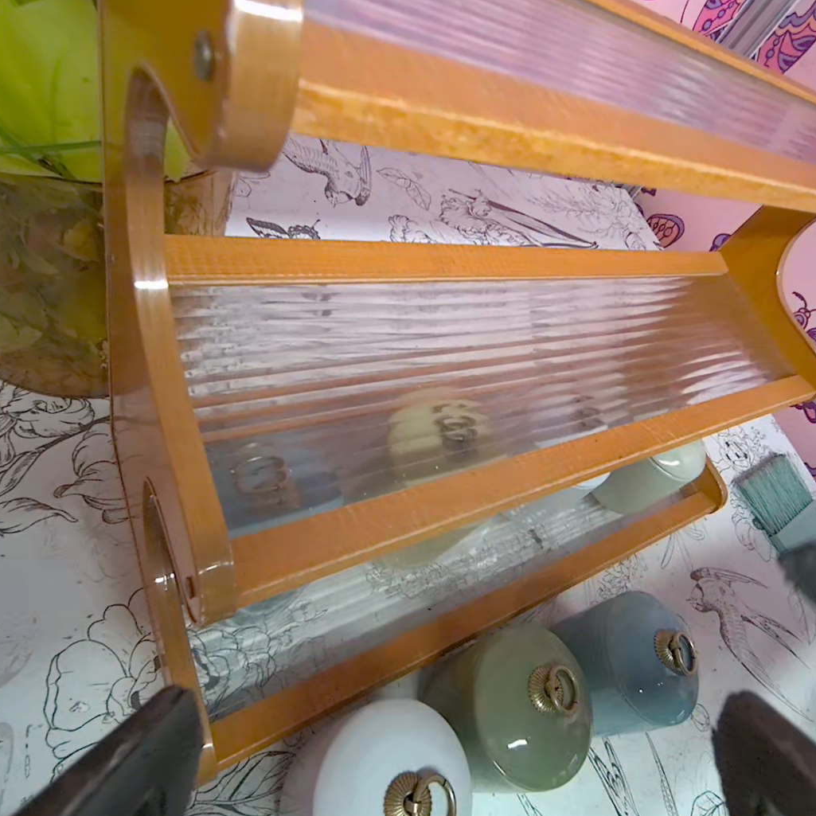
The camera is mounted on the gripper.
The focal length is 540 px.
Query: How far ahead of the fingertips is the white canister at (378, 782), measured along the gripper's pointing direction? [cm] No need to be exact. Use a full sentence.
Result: The white canister at (378, 782) lies ahead of the gripper tips, along the gripper axis, by 8cm.
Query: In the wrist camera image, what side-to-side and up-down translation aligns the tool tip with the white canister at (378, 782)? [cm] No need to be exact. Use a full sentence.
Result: Relative to where the gripper currently aims, the white canister at (378, 782) lies 4cm left and 15cm down.
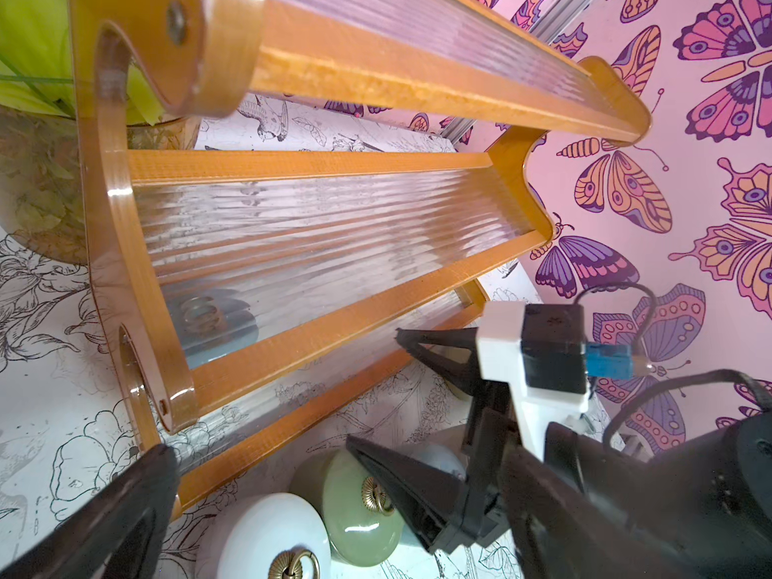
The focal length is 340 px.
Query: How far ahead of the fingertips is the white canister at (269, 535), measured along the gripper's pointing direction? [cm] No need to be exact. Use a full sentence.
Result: The white canister at (269, 535) lies ahead of the gripper tips, along the gripper axis, by 6cm.
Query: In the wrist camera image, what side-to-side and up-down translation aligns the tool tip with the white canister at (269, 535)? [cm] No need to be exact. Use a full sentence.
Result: Relative to where the gripper currently aims, the white canister at (269, 535) lies 4cm left and 14cm down.
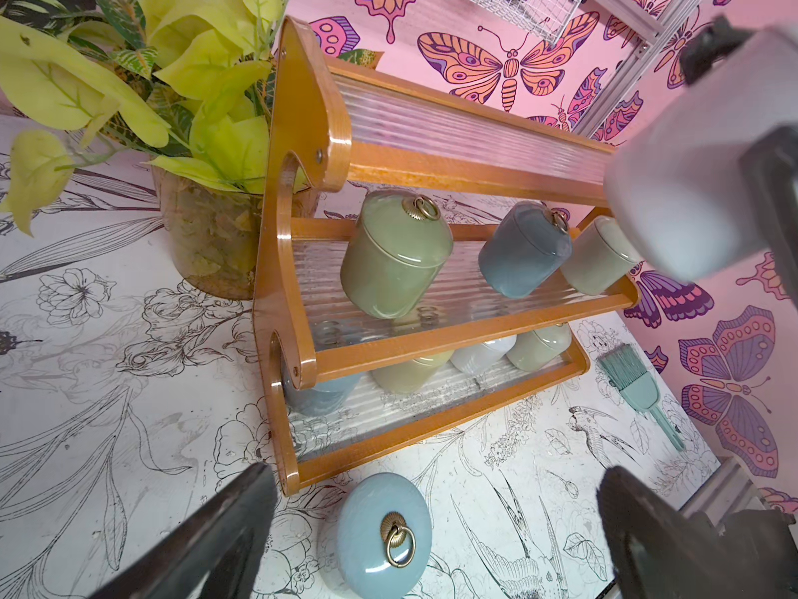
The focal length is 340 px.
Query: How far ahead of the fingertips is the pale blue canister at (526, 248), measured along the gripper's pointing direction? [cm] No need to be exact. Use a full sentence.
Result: The pale blue canister at (526, 248) lies ahead of the gripper tips, along the gripper axis, by 25cm.
